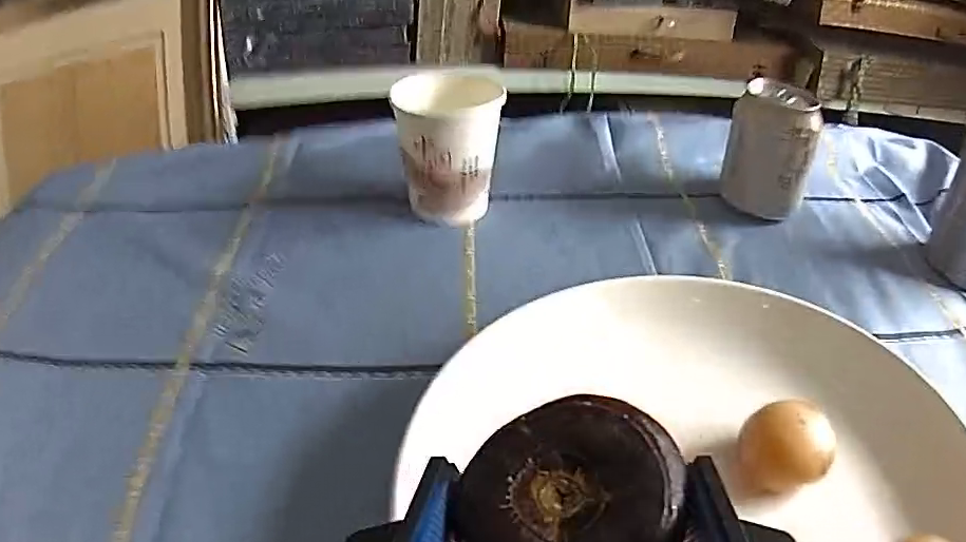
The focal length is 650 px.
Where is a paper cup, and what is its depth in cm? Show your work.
Pixel: (462, 122)
Endpoints: (399, 147), (494, 150)
Span in pixels = sqrt((494 - 399)^2 + (150 - 147)^2) = 95 px
Real span ≈ 5.9 cm
Depth = focal length * real span / span in pixels = 650 * 5.9 / 95 = 40.4 cm
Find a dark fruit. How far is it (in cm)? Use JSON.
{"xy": [568, 503], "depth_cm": 10.8}
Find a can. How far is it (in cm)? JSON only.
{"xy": [774, 122], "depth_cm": 41.4}
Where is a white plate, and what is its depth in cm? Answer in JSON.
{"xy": [697, 350], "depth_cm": 32.5}
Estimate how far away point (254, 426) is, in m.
0.278
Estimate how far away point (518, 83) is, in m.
1.235
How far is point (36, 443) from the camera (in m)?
0.244
